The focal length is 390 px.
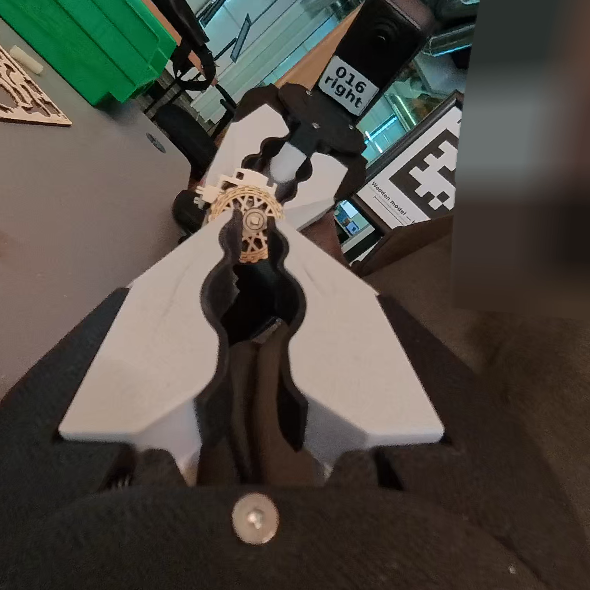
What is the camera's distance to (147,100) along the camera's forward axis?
2.849 metres

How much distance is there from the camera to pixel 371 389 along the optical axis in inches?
2.97

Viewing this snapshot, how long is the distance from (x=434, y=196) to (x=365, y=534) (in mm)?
810

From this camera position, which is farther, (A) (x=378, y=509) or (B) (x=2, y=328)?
(B) (x=2, y=328)

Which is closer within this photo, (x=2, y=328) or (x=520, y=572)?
(x=520, y=572)

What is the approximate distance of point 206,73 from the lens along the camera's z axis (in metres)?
1.418

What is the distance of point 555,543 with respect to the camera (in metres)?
0.059

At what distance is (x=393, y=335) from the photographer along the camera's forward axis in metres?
0.087

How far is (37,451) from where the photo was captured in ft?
0.200

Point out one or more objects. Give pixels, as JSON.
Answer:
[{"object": "wheel", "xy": [247, 210]}]

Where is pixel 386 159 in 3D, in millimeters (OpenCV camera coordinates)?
(192, -293, 813)

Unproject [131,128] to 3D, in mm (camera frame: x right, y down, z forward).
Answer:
(-201, -207, 441)

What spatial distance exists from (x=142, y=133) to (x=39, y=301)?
367 mm

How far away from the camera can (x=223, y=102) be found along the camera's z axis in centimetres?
211.9

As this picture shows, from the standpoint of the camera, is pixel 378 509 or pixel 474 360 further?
pixel 474 360

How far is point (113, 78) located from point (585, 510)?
0.466 m

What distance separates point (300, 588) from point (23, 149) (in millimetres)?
286

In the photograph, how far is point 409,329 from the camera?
8.9cm
